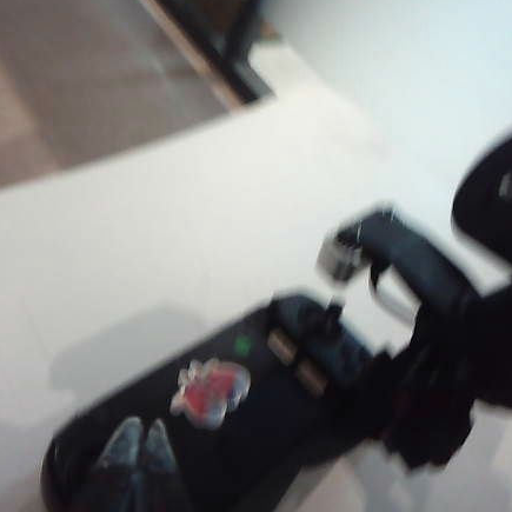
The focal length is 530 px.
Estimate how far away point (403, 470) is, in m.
0.353
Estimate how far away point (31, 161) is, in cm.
137.8
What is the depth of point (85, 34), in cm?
177.7
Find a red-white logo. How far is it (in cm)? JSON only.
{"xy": [214, 387], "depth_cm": 31.7}
